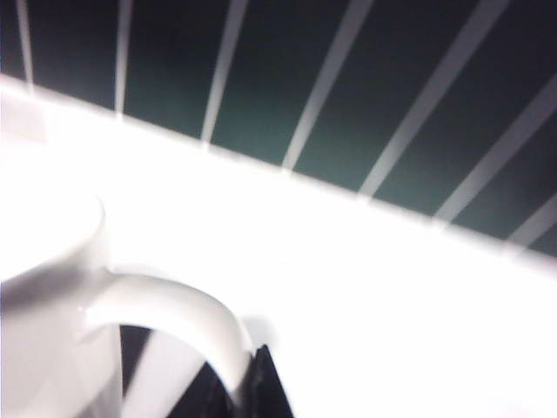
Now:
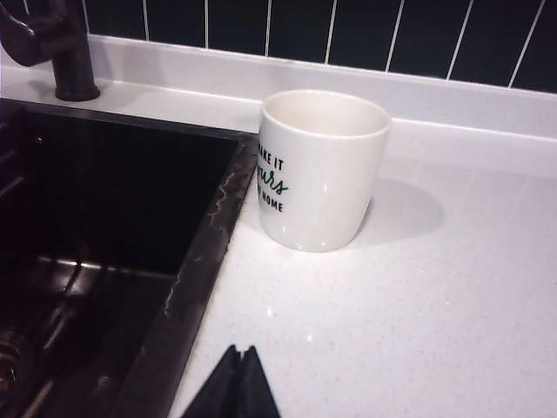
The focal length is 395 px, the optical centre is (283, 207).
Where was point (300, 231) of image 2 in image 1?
out of view
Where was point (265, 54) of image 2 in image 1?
[201, 141]
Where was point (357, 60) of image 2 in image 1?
[324, 177]
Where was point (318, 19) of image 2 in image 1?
[279, 120]
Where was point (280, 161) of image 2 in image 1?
out of view
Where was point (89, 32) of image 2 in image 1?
out of view
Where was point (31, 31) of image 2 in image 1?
out of view
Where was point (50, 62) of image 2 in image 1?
out of view
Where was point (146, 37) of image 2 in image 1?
[27, 81]
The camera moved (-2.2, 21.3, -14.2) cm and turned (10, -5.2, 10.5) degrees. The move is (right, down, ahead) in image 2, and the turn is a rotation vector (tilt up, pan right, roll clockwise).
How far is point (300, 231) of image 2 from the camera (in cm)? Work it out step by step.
In image 1: out of view, so can't triangulate
Estimated depth ~ 27.2 cm
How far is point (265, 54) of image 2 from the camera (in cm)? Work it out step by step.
In image 1: (201, 141)
Lens distortion: small
With the camera's turn undone = (201, 141) rotated by (-10, 5.2, -10.5) degrees = (234, 223)
Shift in y = 223 - 54 = 169 px
Pixels from centre = 223 - 207 = 16 px
Depth = (focal length * move down - pixels from centre * move ahead) / shift = (395 * 21.3 - 16 * (-14.2)) / 169 = (8413.5 - (-227.2)) / 169 = 8640.7 / 169 = 51.1 cm
